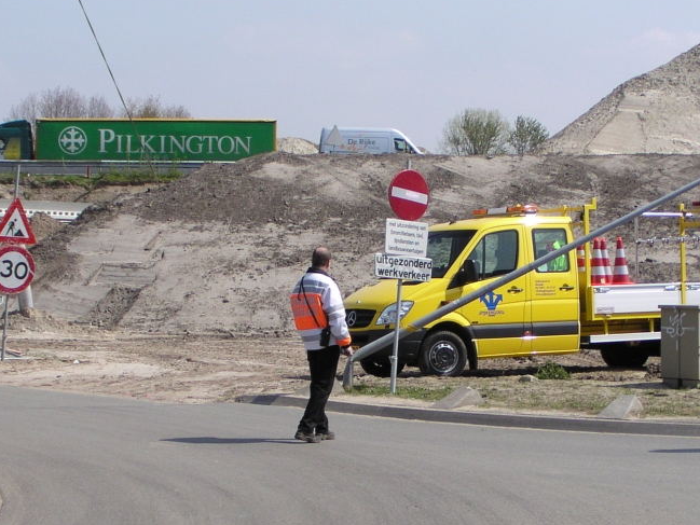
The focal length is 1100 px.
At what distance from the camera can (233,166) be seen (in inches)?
1448

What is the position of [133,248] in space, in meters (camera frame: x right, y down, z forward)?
(-6.10, -0.39, 31.00)

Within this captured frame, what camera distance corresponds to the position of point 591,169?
3744cm

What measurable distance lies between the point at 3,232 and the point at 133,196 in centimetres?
1654

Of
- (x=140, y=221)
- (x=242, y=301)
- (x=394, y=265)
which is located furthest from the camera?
(x=140, y=221)

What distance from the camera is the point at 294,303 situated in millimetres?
10583

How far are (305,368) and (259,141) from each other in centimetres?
3032

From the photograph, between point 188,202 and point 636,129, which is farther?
point 636,129

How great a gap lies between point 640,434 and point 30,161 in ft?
150

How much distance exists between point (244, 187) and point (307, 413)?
2464 centimetres

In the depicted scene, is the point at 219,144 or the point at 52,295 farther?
the point at 219,144

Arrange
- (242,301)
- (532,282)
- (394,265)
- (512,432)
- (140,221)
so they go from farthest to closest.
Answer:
(140,221) > (242,301) > (532,282) > (394,265) > (512,432)

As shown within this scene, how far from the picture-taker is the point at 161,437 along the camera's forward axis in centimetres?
1089

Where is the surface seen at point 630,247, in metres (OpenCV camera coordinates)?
(7.74, -0.41, 30.53)

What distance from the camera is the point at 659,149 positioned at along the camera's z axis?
51869mm

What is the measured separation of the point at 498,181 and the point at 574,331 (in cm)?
2056

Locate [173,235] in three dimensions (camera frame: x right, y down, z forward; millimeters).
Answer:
(-5070, -772, 31582)

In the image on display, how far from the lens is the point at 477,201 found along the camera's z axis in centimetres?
3531

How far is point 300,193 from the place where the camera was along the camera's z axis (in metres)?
34.7

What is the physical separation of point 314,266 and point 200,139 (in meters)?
37.8

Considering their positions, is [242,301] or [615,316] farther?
[242,301]

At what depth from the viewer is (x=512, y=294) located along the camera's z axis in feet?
53.0

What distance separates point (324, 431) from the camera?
10607 millimetres
